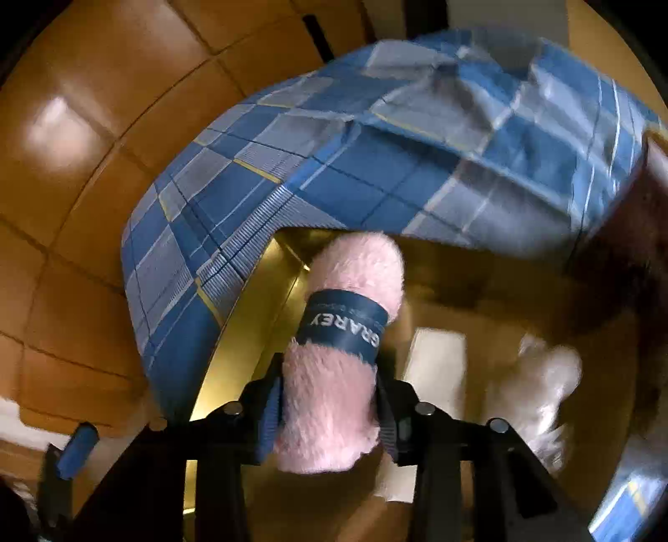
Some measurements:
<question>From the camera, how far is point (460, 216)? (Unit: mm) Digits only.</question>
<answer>193</answer>
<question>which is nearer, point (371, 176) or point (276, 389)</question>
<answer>point (276, 389)</answer>
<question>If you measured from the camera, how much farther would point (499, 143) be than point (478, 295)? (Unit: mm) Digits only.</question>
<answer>52</answer>
